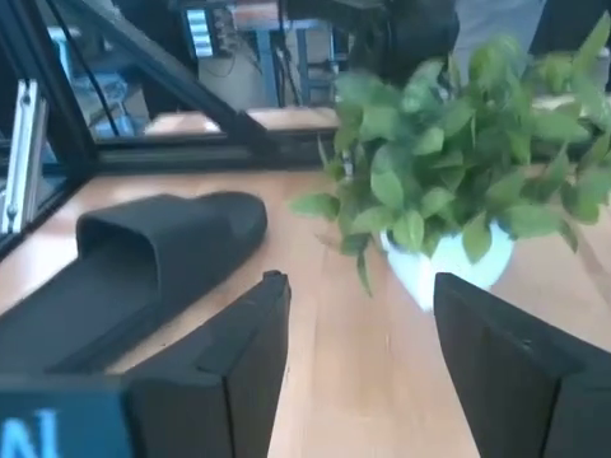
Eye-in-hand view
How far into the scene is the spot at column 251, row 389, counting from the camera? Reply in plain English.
72 mm, roughly.
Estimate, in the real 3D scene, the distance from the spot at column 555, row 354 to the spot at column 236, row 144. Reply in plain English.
About 419 mm.
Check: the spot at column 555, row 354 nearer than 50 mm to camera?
no
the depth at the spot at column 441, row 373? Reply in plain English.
Maybe 223 mm.
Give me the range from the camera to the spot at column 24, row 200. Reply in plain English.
Roughly 398 mm.
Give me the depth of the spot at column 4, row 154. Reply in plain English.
The camera is 508 mm from the spot at column 4, row 154.
